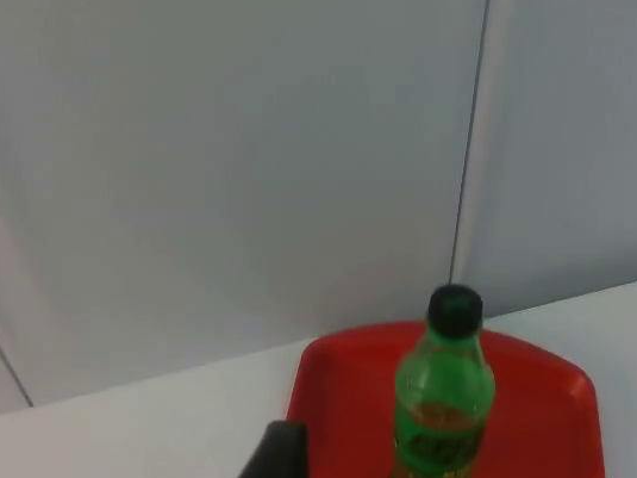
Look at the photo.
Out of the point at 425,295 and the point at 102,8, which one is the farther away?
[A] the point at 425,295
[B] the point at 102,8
A
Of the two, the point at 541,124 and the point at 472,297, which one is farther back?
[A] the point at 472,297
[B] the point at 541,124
B
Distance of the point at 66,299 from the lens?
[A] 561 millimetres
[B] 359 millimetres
A
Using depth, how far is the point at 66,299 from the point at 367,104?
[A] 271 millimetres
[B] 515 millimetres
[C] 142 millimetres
A
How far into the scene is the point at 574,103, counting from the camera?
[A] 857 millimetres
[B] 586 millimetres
B
